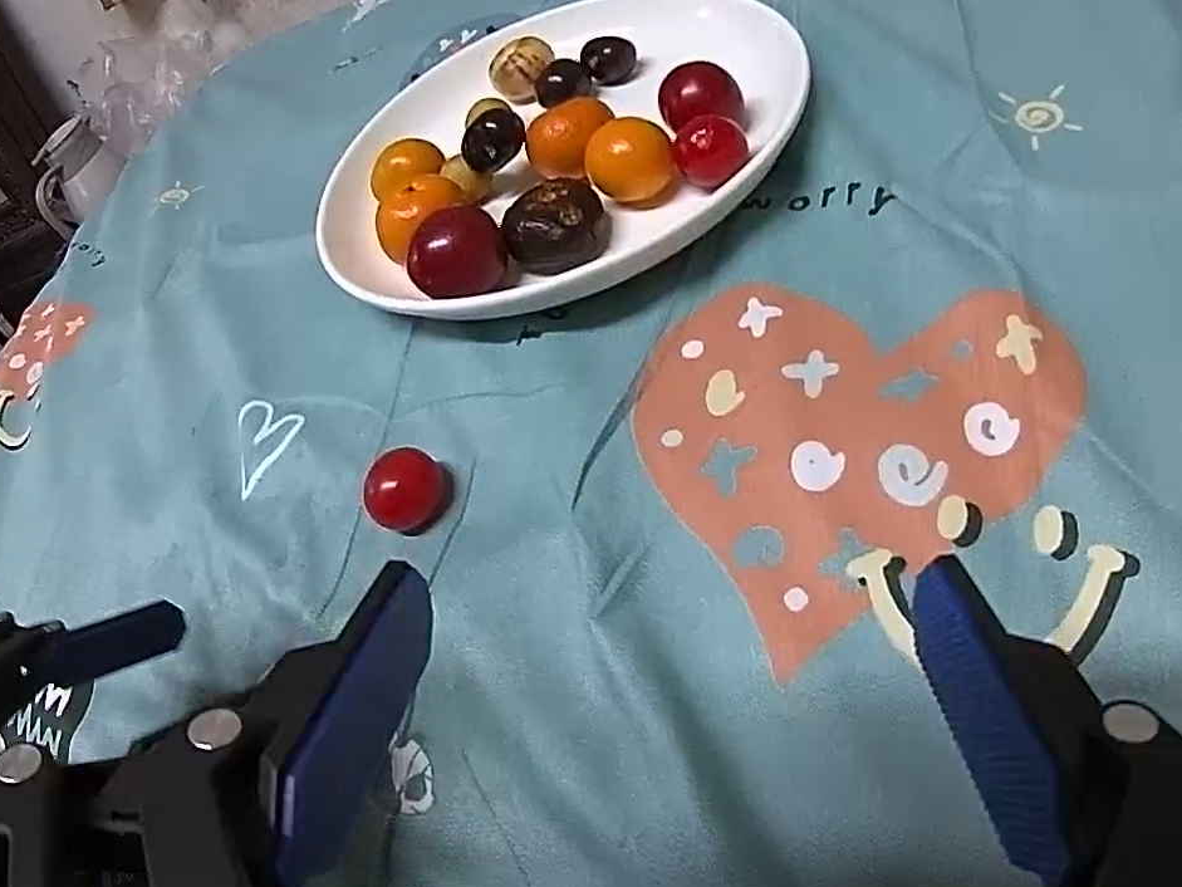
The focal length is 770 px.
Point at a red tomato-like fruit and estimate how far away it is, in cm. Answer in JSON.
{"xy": [697, 89], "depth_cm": 32.6}
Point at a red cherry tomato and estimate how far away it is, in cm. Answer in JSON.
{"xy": [405, 480], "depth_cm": 26.0}
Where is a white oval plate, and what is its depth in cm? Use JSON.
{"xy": [676, 27], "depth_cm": 40.7}
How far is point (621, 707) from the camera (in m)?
0.205
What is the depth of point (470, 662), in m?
0.227
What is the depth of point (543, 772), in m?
0.199
